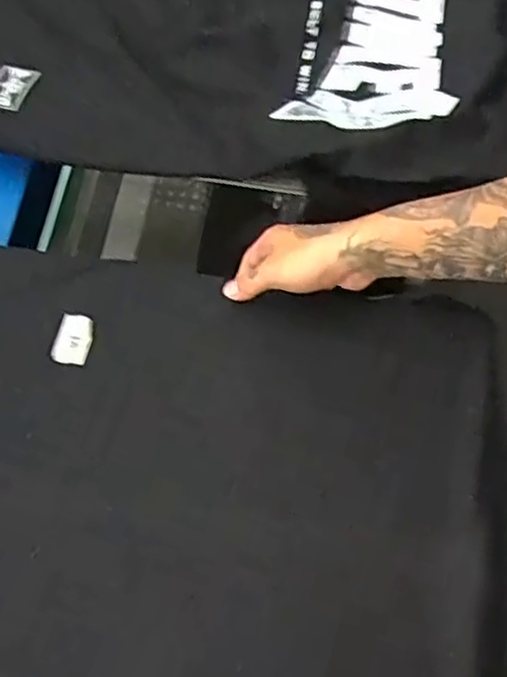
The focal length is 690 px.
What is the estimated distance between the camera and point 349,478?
22.33 inches

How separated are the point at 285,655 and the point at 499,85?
0.538 m

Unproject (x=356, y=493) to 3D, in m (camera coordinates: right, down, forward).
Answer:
(0.086, 0.127, 0.565)

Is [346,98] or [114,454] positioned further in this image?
[346,98]

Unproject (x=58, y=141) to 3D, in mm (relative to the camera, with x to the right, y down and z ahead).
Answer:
(-182, -185, 650)

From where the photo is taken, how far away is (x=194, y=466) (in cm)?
58.0

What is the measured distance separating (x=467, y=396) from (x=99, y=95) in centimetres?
44.0

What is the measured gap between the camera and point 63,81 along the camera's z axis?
2.232ft

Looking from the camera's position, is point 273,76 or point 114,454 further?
point 273,76

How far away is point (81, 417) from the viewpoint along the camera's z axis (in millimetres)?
596

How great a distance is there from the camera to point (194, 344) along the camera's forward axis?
58.7 cm

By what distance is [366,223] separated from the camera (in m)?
0.510

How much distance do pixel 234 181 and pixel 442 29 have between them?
0.267m

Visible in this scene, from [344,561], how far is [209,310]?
0.234 meters

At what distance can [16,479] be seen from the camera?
58.4cm

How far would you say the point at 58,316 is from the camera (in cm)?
61.7

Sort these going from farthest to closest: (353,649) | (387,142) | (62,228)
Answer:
1. (62,228)
2. (387,142)
3. (353,649)

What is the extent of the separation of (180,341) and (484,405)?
0.847ft

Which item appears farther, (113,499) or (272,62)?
(272,62)

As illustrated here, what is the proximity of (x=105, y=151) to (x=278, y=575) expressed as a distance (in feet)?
1.329

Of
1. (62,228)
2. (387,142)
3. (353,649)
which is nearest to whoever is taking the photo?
(353,649)

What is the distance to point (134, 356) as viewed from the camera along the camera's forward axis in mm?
596

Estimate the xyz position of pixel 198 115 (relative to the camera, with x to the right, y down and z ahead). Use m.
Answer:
(-0.050, -0.209, 0.642)
